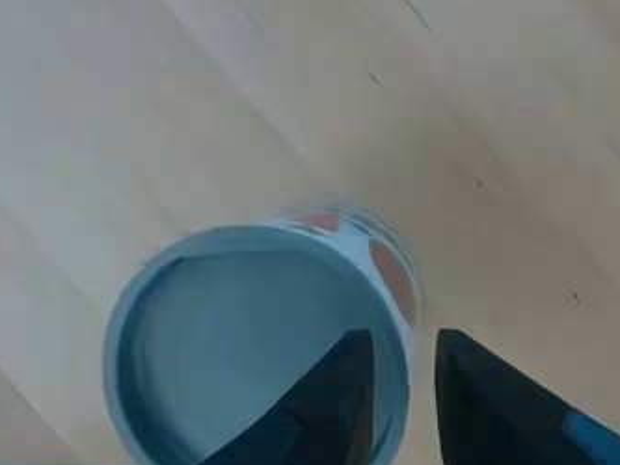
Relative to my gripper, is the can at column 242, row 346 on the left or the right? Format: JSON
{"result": "left"}
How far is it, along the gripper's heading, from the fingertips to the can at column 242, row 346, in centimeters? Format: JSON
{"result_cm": 1.6}
